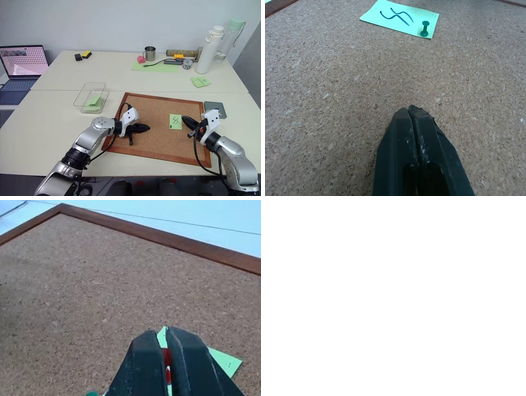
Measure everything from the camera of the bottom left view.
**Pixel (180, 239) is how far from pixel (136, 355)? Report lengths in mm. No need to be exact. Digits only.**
211

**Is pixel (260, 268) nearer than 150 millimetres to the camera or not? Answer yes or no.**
No

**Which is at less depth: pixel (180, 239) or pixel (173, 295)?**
pixel (173, 295)

